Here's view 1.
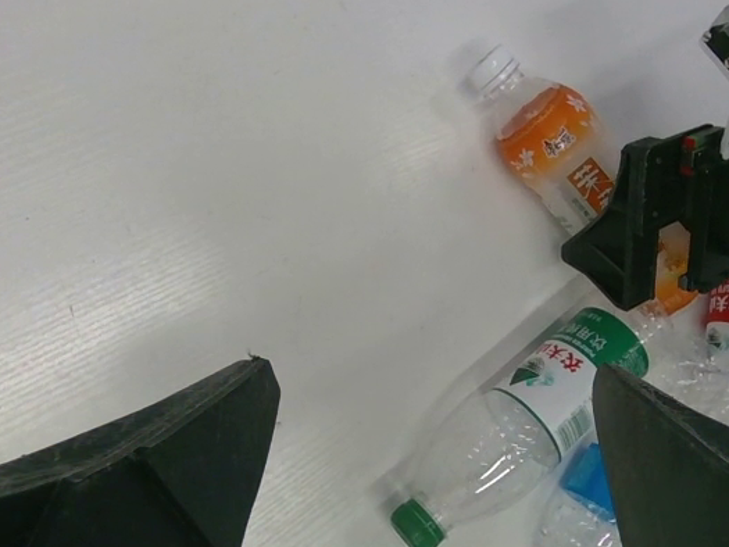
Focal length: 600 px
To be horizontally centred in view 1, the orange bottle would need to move left.
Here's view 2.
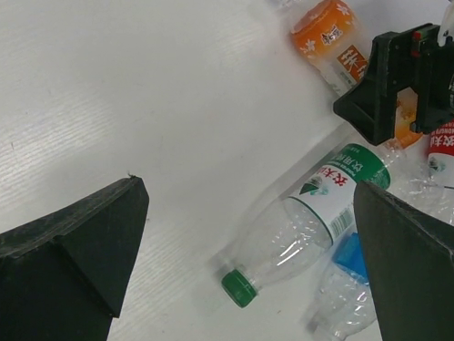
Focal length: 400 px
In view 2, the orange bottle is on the right.
